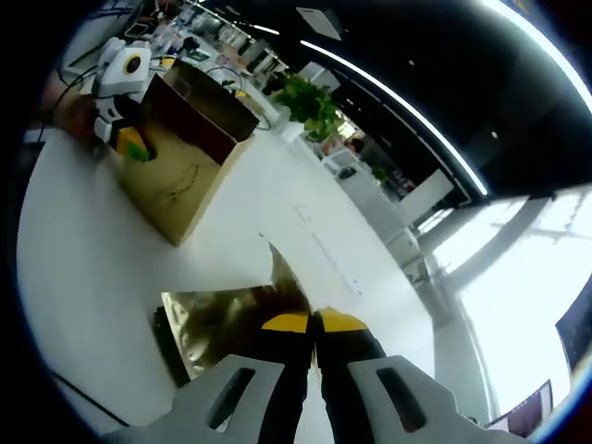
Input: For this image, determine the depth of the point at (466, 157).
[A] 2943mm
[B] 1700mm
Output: [A] 2943mm
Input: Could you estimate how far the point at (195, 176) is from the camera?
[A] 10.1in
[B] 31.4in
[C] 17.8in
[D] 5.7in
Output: [D] 5.7in
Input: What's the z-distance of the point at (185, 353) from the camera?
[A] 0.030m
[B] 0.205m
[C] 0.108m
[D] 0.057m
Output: [C] 0.108m
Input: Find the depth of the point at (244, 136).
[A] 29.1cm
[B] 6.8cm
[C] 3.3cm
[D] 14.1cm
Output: [D] 14.1cm
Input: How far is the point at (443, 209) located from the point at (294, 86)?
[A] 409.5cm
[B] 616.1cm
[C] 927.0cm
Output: [B] 616.1cm
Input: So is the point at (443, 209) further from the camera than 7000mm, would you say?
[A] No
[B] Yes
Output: [A] No
